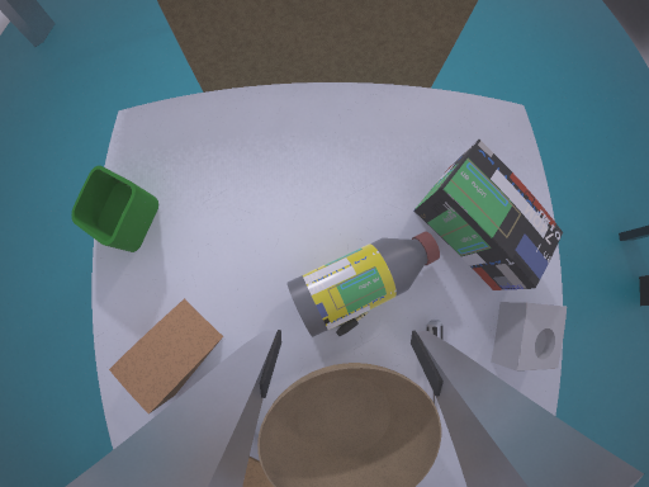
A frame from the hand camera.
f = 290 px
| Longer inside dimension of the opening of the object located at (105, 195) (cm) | 7.4 |
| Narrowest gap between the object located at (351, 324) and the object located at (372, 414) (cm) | 3.2 |
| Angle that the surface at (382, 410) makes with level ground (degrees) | 0 |
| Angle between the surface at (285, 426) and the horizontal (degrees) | 59 |
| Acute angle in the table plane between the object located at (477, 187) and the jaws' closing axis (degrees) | 42 |
